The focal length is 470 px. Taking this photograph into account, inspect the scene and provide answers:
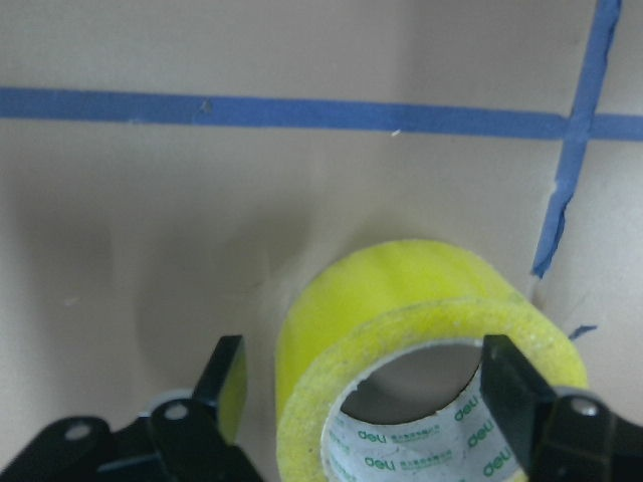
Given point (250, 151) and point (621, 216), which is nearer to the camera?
point (250, 151)

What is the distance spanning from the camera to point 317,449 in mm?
158

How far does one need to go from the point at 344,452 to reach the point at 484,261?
0.322 feet

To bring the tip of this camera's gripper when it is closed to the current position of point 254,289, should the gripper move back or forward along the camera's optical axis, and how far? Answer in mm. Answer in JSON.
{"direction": "forward", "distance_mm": 32}

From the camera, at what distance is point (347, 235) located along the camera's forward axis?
0.19 metres

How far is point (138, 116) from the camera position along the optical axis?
16.2cm

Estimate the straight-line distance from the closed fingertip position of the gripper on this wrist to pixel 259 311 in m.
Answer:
0.06

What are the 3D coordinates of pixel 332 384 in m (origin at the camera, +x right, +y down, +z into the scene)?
(0.001, 0.046, 0.148)

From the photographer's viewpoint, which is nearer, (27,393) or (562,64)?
(562,64)

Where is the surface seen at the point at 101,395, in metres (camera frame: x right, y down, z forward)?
(-0.098, 0.067, 0.201)

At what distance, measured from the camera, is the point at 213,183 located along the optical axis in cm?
17.4

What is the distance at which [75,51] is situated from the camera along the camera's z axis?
0.501 feet

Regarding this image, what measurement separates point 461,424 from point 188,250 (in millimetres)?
141

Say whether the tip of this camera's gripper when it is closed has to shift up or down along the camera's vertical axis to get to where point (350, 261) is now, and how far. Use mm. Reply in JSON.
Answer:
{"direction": "up", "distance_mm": 30}

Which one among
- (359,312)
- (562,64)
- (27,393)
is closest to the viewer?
(359,312)

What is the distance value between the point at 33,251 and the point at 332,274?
112mm

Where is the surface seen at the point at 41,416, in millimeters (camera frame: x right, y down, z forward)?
(-124, 76, 202)

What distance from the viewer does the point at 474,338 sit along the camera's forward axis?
0.15m

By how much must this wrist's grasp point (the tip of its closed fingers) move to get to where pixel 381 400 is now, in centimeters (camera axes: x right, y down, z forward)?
(1.2, 3.5, 5.7)

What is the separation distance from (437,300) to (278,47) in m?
0.10

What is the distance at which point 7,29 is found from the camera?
14.8 centimetres

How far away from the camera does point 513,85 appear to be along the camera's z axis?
17.2cm

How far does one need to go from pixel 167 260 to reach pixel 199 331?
0.112 feet

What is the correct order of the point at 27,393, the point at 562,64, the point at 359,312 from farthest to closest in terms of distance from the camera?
the point at 27,393
the point at 562,64
the point at 359,312

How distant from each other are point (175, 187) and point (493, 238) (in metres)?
0.13

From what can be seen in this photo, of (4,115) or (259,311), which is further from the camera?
(259,311)

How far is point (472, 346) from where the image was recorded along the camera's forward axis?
0.685ft
